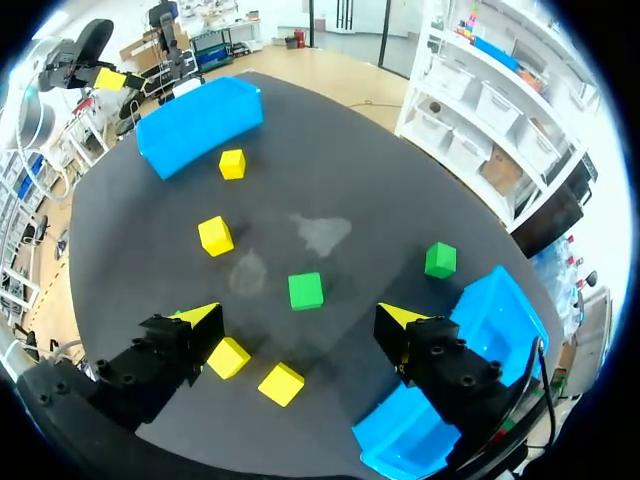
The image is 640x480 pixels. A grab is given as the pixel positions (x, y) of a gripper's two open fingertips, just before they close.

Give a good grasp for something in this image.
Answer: [[281, 295], [331, 291]]

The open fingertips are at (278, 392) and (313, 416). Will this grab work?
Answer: No

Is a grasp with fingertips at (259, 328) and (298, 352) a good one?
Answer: No

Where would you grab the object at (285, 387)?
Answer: [[262, 365], [305, 395]]

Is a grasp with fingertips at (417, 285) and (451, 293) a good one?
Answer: No

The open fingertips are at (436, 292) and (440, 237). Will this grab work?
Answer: Yes

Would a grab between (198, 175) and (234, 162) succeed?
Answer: No

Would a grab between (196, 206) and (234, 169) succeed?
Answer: No

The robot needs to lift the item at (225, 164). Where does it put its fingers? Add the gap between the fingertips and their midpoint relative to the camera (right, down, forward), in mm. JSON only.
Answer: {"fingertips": [[218, 169], [251, 166]], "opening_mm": 53, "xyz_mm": [-108, -97, 293]}

